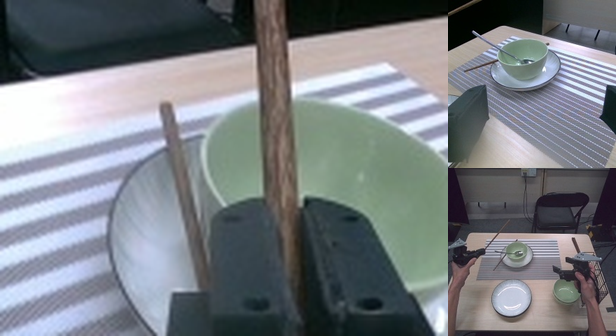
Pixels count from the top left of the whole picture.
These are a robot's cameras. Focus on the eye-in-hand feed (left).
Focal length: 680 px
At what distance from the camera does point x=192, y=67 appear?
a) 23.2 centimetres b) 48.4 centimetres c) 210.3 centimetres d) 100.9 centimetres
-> b
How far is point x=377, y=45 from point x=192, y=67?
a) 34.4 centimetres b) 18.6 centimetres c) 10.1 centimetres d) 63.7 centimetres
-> b
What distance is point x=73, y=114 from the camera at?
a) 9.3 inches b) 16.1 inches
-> b
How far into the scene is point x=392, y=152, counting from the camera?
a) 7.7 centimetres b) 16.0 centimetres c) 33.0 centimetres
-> c
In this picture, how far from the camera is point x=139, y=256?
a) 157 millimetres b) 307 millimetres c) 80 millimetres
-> b
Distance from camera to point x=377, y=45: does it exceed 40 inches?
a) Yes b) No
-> b
